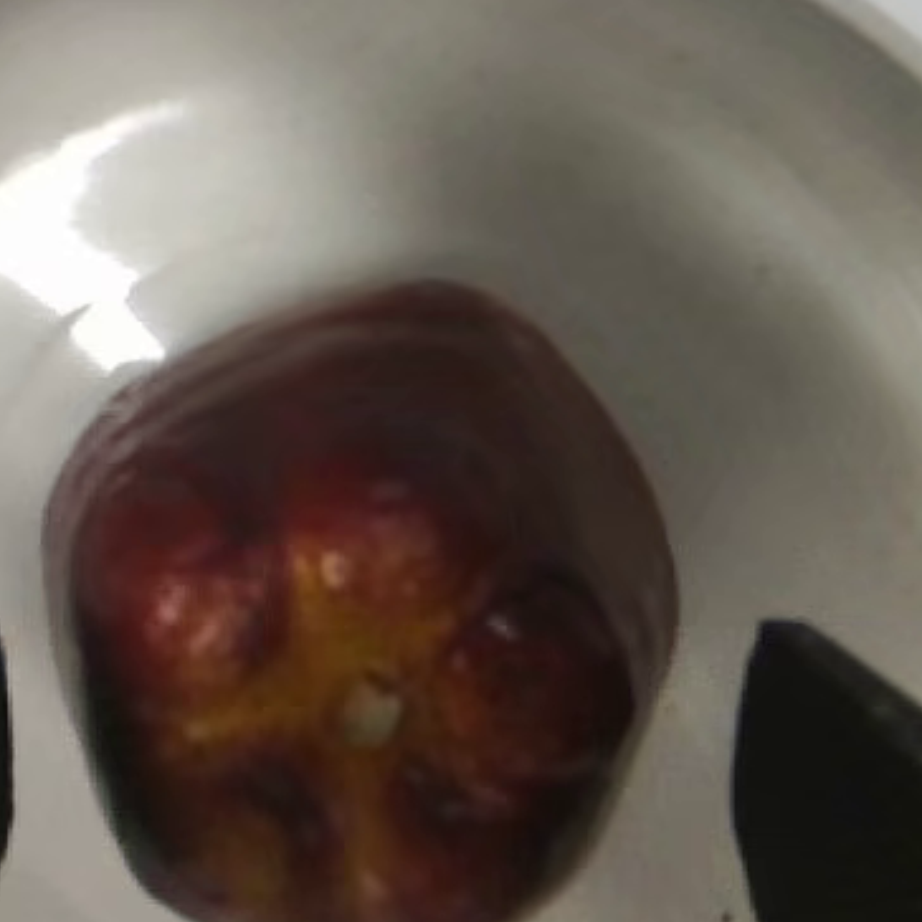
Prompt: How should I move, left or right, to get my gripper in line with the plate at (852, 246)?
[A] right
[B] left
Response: A

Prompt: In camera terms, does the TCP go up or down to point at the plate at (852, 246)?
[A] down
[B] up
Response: B

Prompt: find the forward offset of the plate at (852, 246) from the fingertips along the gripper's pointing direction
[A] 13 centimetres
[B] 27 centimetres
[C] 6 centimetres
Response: C

